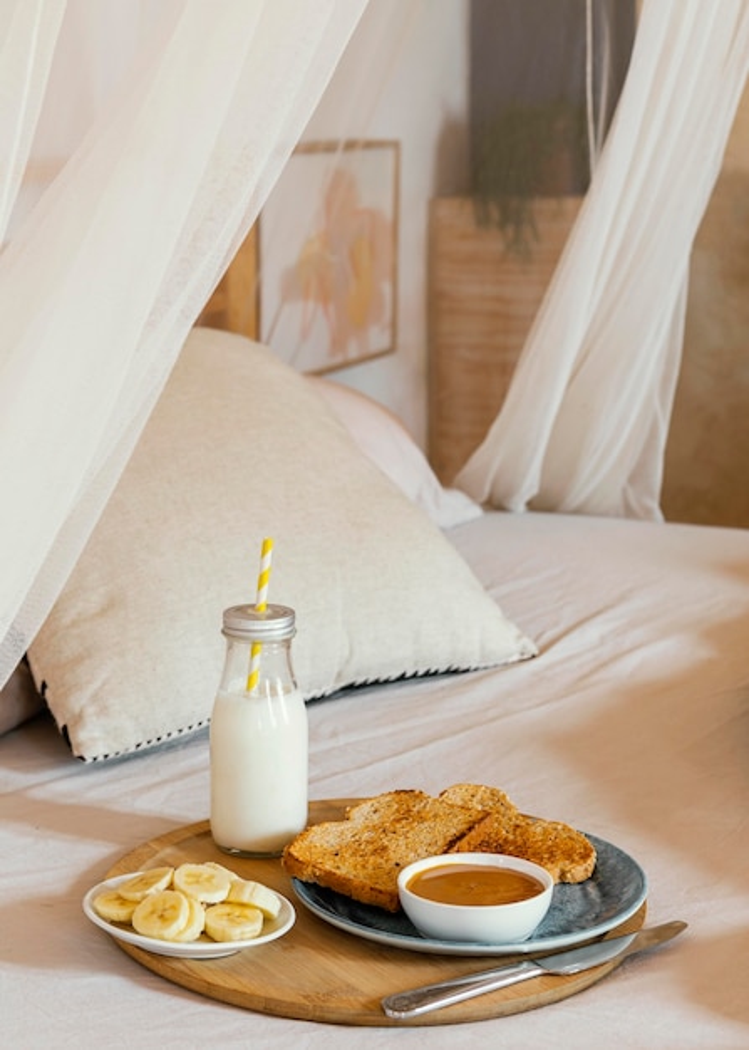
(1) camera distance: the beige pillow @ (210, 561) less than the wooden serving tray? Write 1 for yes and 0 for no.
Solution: 0
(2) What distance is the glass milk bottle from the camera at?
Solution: 1.53 m
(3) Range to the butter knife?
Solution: 1.38 m
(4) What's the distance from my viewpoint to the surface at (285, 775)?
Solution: 1.54 m
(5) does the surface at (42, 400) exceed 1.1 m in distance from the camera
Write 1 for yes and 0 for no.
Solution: 1
